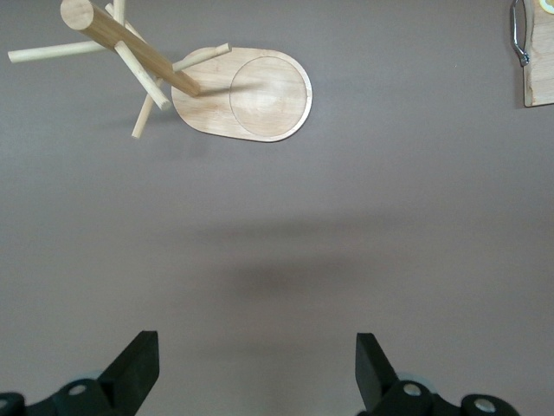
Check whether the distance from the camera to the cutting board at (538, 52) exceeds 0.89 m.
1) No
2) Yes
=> 1
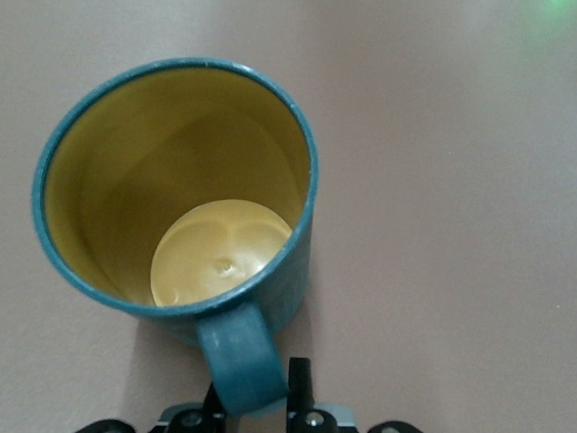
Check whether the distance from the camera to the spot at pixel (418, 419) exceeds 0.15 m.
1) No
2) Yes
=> 2
